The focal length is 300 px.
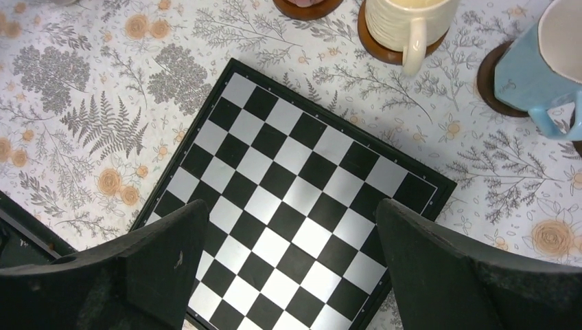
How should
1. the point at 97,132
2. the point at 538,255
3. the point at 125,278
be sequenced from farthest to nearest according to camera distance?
the point at 97,132 > the point at 538,255 > the point at 125,278

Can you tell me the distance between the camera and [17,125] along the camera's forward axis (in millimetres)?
479

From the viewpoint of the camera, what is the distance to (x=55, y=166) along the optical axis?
45.8 cm

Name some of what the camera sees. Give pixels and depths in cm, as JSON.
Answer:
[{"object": "coaster", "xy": [489, 79], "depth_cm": 34.1}, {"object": "light blue cup", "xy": [532, 62], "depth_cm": 25.2}]

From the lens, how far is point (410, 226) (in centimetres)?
10.7

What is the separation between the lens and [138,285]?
3.25 inches

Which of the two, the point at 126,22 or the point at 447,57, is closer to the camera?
the point at 447,57

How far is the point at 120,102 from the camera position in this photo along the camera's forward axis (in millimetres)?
443

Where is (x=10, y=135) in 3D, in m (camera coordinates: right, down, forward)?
(-0.463, -0.053, 0.481)

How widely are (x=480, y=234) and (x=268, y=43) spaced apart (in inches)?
13.96

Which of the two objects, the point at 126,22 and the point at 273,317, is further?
the point at 126,22

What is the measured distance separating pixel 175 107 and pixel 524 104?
426 mm

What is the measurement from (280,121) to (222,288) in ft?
0.72

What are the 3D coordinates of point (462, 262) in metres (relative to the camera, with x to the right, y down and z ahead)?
(0.042, 0.024, 0.074)

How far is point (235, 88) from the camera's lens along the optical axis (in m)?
0.39

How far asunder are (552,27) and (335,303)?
0.33 metres

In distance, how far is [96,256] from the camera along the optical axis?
0.08m

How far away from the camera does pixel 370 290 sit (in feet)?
1.10
